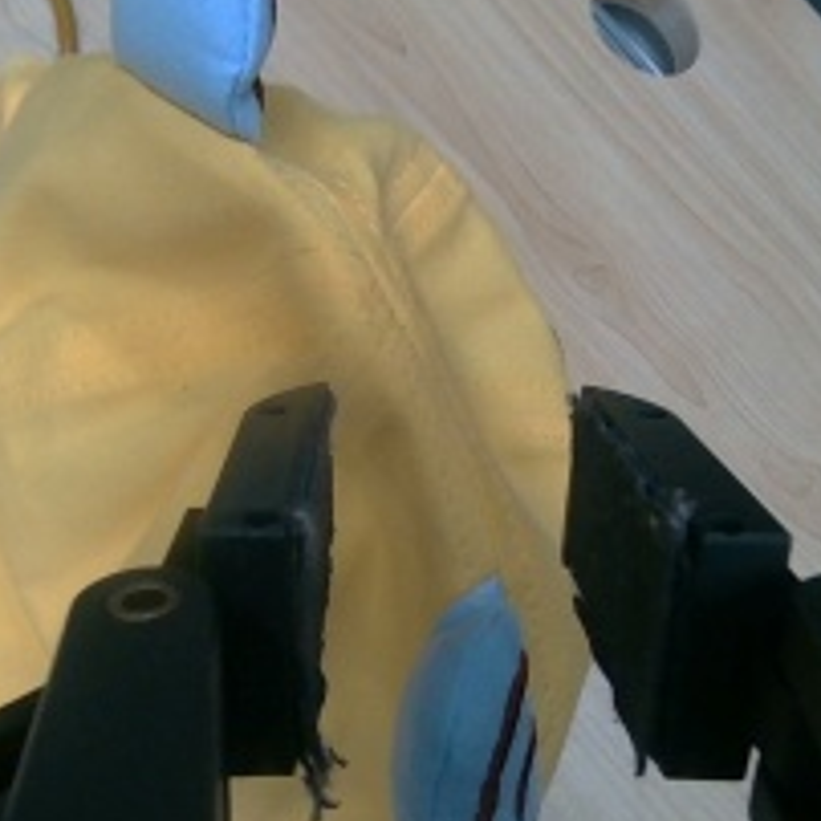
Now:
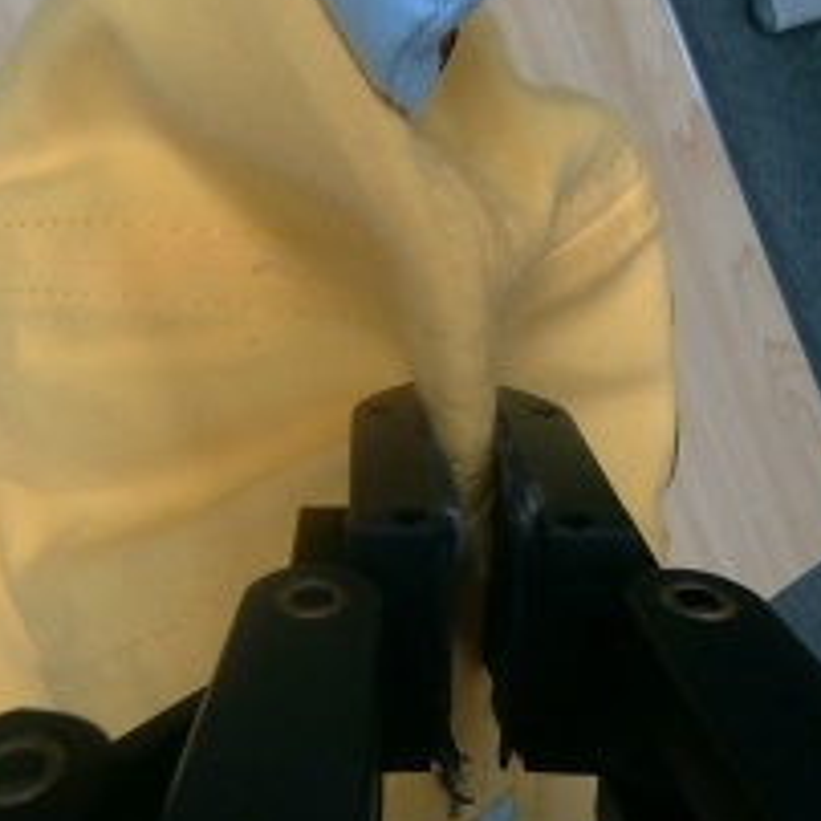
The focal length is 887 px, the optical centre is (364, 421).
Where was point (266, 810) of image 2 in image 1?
on the gripper
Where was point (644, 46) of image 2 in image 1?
out of view
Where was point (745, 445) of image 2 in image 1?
out of view
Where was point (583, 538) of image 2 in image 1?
on the gripper
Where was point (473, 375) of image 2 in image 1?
moved
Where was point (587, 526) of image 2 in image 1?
on the gripper
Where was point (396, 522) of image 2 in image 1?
on the gripper
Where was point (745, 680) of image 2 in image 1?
on the gripper
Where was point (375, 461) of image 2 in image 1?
on the gripper
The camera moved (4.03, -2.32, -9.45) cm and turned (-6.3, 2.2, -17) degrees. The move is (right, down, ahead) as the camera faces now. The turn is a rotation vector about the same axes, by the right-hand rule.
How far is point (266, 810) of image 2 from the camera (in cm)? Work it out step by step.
In image 1: it moves with the camera, so can't triangulate
Depth: about 5.2 cm
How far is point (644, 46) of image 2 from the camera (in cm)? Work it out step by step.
In image 1: out of view, so can't triangulate
Depth: about 46.0 cm
